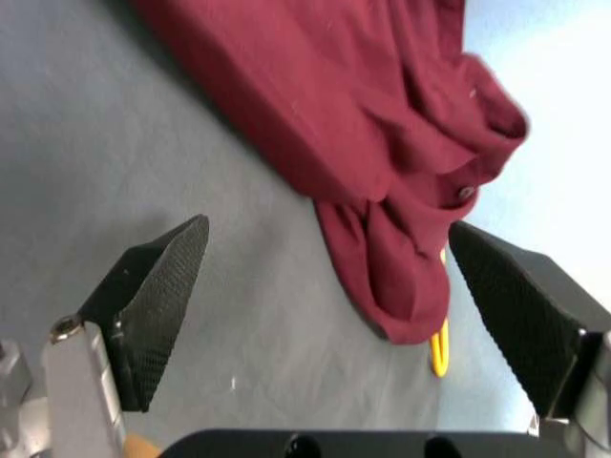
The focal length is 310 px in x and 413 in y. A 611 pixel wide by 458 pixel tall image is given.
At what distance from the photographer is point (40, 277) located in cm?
12.6

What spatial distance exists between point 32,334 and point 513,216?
1.759 feet

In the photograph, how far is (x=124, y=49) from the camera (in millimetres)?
151

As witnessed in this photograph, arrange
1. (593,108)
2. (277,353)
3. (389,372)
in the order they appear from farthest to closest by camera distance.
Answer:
(593,108) → (389,372) → (277,353)

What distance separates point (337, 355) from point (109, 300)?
0.203 meters

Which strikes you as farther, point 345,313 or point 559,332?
point 345,313

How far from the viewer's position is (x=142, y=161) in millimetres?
155

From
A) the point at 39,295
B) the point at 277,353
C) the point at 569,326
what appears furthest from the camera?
the point at 277,353

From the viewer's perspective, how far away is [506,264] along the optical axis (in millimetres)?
93

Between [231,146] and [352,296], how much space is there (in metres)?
0.141

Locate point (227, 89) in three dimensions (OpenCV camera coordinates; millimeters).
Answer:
(-42, -59, 171)

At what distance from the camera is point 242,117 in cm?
18.5

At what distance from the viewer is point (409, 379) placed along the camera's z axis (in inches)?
13.32

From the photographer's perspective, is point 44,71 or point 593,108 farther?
point 593,108

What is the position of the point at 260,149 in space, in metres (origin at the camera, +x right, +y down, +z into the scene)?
(-0.028, -0.040, 0.203)

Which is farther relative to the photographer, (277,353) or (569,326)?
(277,353)

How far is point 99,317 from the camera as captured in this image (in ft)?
0.242

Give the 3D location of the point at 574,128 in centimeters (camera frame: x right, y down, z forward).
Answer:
(39.8, -11.1, 44.7)

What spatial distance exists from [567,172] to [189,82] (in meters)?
0.513

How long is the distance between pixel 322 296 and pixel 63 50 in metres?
0.191

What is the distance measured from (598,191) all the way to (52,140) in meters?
0.572

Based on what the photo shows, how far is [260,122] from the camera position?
185 mm

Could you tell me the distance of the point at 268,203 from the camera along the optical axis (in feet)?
0.692
